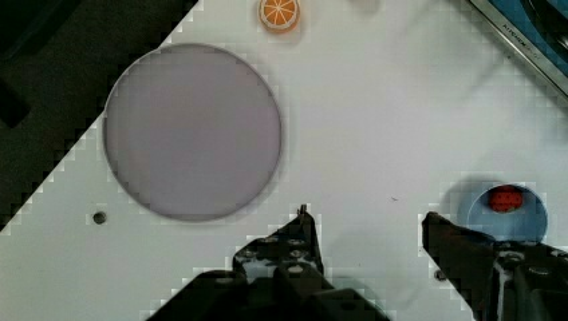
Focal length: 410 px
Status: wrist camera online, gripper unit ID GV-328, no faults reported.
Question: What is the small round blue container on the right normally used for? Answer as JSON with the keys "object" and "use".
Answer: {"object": "small round blue container", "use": "holding small items"}

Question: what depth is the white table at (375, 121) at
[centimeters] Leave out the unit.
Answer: 53.6

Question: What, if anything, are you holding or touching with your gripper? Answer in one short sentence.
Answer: I'm not holding or touching anything.

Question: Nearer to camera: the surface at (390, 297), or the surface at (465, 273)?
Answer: surface at (465, 273)

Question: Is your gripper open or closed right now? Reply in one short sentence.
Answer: My gripper is open.

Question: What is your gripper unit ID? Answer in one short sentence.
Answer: My gripper unit ID is GV-328.

